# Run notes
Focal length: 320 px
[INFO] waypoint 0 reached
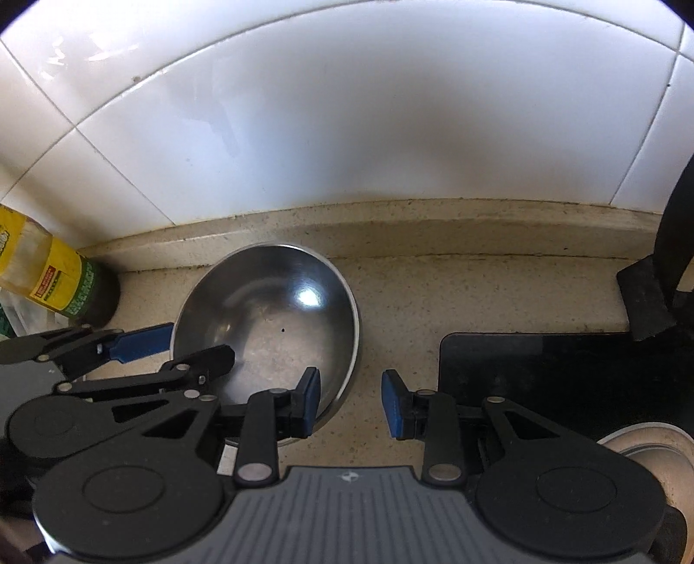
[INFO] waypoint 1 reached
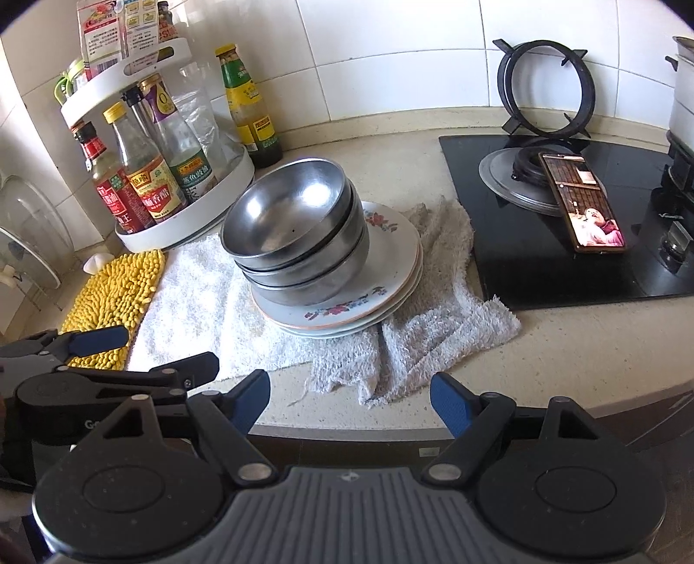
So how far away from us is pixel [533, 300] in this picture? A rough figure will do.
278 millimetres.

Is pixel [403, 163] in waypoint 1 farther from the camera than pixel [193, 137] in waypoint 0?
Yes.

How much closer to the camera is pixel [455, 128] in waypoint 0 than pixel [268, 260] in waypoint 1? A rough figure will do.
89 millimetres.

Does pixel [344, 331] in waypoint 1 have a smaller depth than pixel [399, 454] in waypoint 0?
No.

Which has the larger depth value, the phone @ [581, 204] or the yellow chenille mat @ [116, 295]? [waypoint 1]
The yellow chenille mat.

